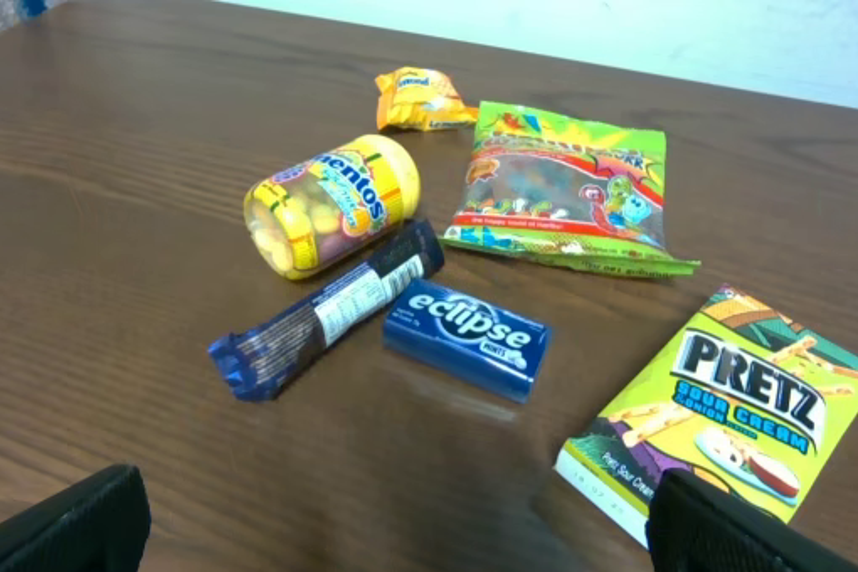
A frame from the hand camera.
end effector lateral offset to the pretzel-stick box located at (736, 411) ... 14.5 cm to the right
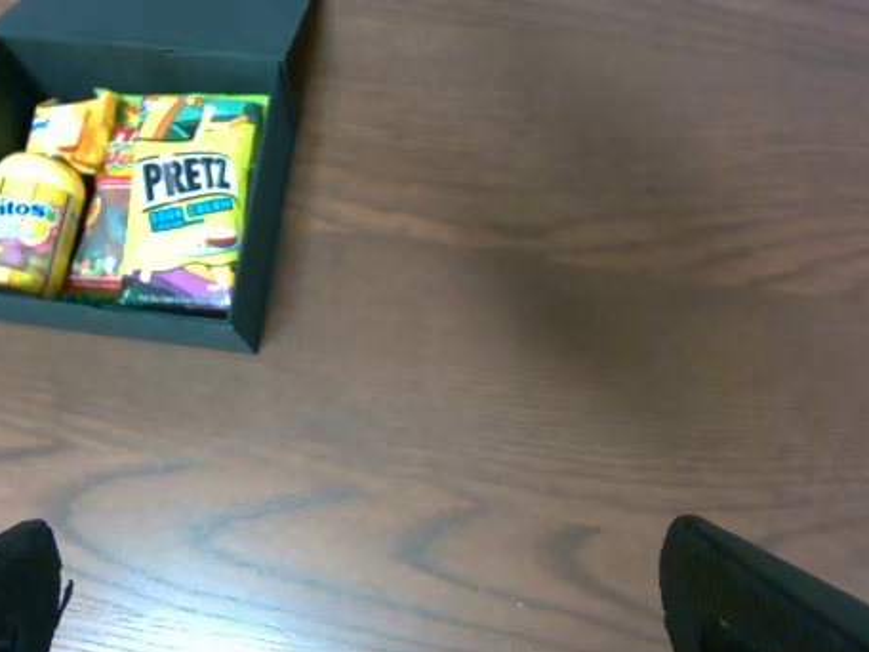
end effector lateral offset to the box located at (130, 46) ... 14.6 cm to the left
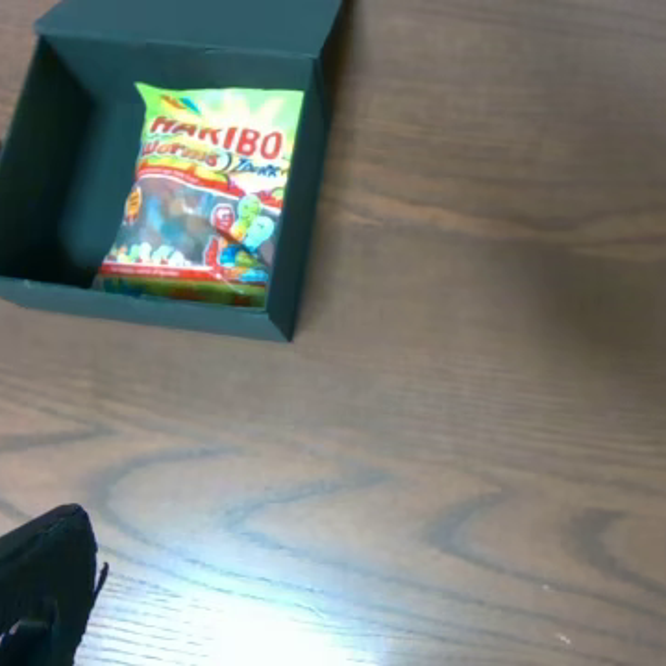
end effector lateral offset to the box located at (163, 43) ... 14.6 cm to the left
